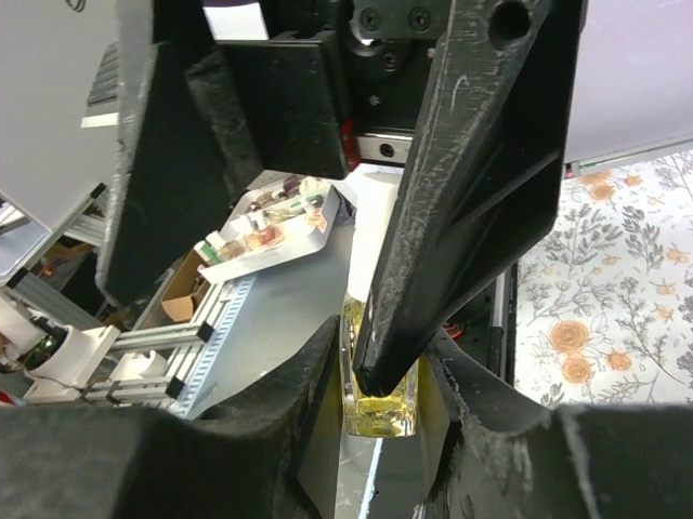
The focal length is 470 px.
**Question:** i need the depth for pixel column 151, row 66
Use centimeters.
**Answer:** 13.3cm

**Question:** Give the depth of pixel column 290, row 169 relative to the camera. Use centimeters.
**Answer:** 18.2cm

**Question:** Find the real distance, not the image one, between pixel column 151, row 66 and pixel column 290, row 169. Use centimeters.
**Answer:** 6.2cm

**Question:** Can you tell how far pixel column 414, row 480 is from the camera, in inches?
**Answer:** 17.7in

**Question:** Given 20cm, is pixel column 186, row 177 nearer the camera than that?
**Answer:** yep

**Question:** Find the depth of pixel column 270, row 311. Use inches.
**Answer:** 30.6in

